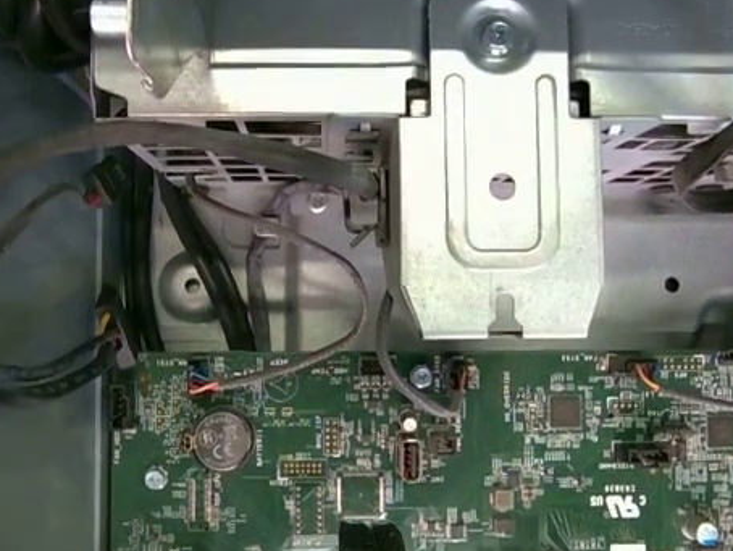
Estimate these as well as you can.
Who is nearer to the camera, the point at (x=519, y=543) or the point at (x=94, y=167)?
the point at (x=94, y=167)
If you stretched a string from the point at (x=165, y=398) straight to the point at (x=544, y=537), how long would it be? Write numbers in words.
fourteen centimetres
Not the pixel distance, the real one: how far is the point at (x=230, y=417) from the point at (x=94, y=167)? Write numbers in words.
nine centimetres
